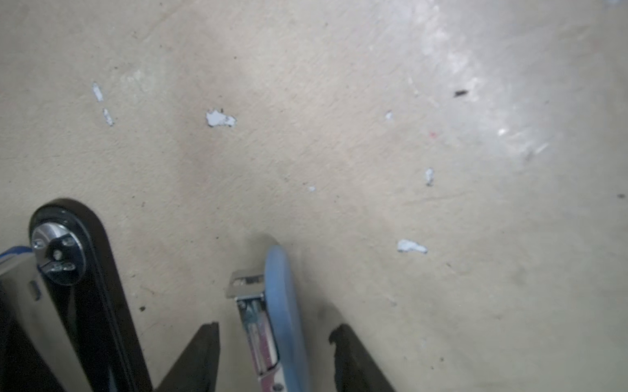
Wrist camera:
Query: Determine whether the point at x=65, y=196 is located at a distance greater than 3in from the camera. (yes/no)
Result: yes
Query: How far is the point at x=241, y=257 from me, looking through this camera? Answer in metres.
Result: 0.110
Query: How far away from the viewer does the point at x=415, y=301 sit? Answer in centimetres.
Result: 10.9
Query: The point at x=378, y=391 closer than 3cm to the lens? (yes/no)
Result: no
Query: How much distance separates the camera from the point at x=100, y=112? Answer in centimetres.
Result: 9.7
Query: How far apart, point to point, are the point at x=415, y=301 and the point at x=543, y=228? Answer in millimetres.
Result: 45
